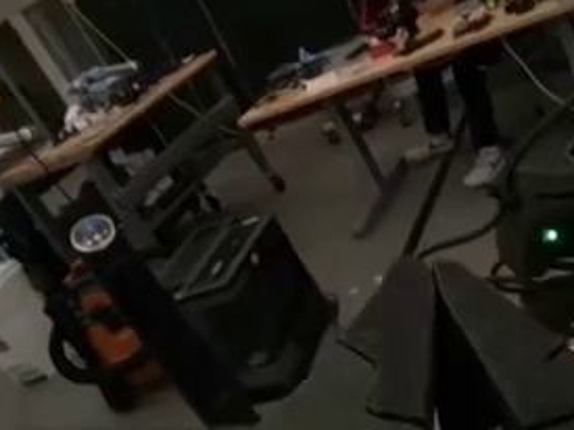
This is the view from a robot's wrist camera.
- does the surface at (180,284) exceed 100 centimetres in distance from the camera
Write 1 for yes and 0 for no.
- 1
- Say the depth of the surface at (97,366). Round it. Spell it out.
- two hundred ninety-eight centimetres
- how far away is the surface at (460,5) from the camera in this shot
Round it. Spell it out.
- two hundred eighty-seven centimetres
- What's the z-distance of the surface at (124,107) from the camera? Round it. Spell it out.
- three hundred seventy-eight centimetres
- At what distance from the camera does the surface at (416,305) appear? Round it. Spell it out.
- nine centimetres
- How much distance separates the camera from the surface at (324,303)? Round it. Spell it out.
- two hundred eighty-one centimetres
